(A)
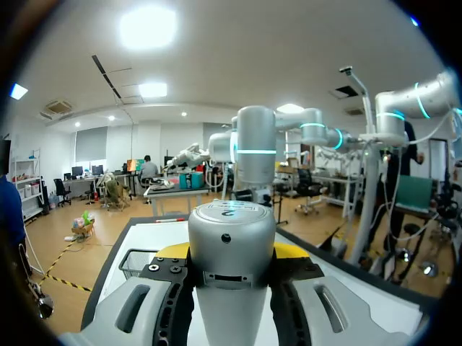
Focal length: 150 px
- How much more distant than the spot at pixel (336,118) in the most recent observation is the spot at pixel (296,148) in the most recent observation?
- 128 centimetres.
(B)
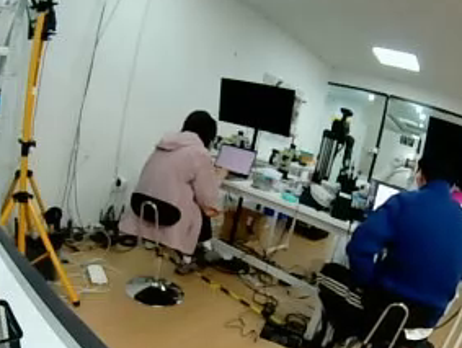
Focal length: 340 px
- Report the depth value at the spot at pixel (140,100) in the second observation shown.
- 304 centimetres.
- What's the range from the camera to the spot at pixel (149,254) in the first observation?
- 26 centimetres.
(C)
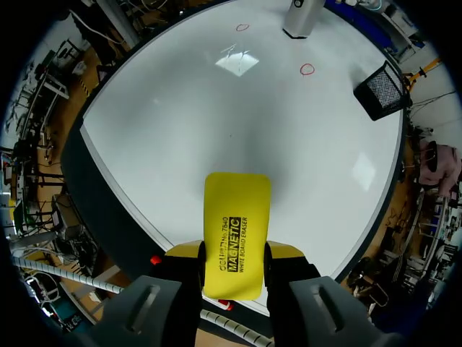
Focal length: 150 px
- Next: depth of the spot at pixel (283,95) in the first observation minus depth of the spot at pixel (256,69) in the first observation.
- 99 centimetres.
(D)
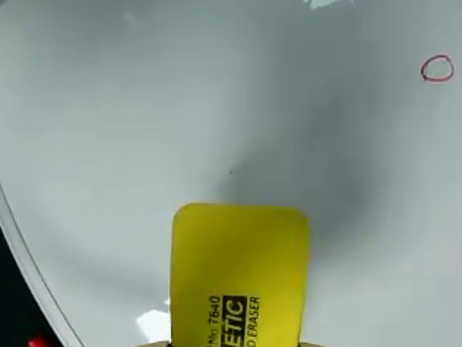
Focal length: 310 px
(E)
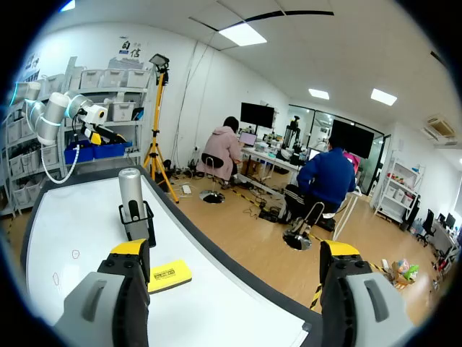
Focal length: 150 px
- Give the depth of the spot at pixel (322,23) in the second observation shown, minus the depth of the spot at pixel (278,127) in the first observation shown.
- 322 centimetres.
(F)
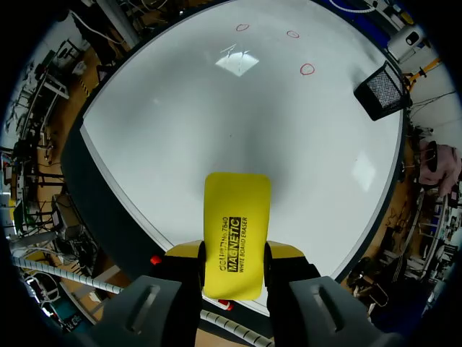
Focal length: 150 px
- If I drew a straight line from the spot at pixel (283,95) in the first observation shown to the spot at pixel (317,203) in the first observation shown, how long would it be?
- 271 centimetres.
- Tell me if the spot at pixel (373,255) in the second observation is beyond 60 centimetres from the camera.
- Yes.
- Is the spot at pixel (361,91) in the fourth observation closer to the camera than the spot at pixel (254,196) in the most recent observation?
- No.
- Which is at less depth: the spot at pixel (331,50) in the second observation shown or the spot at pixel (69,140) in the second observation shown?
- The spot at pixel (69,140) in the second observation shown.
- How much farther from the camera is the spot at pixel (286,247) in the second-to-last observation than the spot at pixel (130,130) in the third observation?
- 127 centimetres.
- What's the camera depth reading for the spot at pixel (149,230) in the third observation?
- 18 centimetres.
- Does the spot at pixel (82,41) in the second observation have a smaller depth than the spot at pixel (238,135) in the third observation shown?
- No.
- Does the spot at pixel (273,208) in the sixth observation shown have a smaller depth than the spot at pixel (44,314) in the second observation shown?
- Yes.
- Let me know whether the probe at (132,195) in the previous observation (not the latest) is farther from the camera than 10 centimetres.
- Yes.
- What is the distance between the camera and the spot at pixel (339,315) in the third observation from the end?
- 18 centimetres.
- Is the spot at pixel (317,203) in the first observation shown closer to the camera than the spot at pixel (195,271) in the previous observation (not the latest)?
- No.
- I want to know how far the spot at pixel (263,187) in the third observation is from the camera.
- 10 centimetres.
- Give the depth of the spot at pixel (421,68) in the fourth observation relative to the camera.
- 20 centimetres.
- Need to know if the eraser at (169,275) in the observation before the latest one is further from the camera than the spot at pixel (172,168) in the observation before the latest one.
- No.
